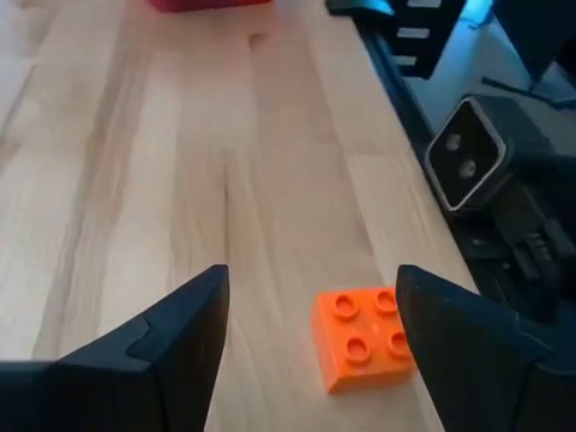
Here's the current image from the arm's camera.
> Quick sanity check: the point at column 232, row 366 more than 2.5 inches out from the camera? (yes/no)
Yes
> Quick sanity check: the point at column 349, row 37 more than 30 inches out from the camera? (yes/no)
No
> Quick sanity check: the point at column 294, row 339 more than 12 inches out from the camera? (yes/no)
No
